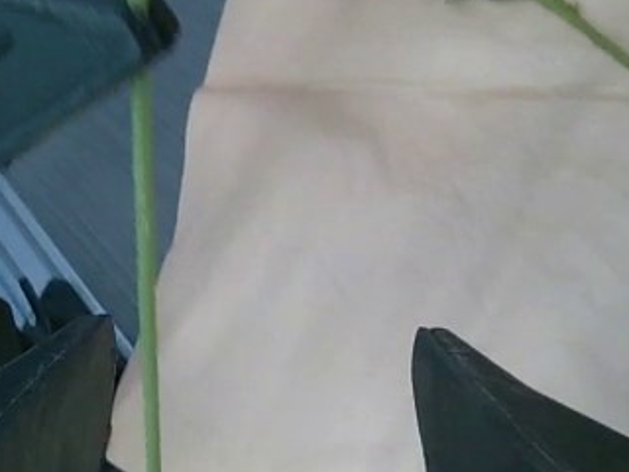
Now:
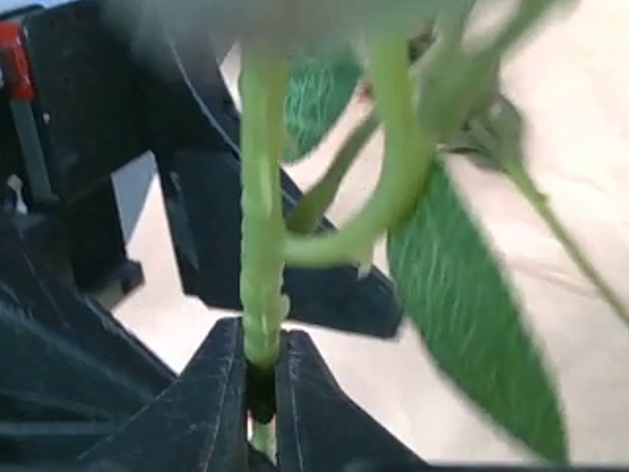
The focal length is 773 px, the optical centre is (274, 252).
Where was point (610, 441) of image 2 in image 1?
out of view
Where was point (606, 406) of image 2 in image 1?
out of view
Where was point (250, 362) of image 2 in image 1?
moved
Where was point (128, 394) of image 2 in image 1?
moved
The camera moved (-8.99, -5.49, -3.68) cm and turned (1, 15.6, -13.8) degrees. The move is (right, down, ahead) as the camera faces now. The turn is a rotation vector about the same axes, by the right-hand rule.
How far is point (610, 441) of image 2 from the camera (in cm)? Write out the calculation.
Match in image 1: out of view, so can't triangulate
Depth by eye ≈ 39.1 cm
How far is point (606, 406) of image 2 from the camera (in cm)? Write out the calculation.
Match in image 1: out of view, so can't triangulate
Depth by eye ≈ 39.7 cm
